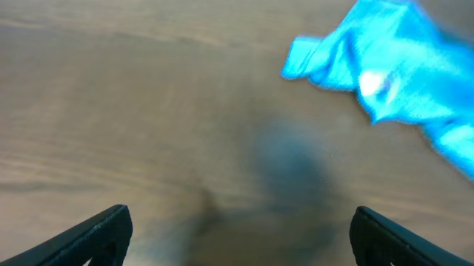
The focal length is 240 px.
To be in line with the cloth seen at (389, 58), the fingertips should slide 13.8cm to the right.
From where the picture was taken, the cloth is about 21.9cm away.
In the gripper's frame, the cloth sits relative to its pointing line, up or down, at 3.8cm up.
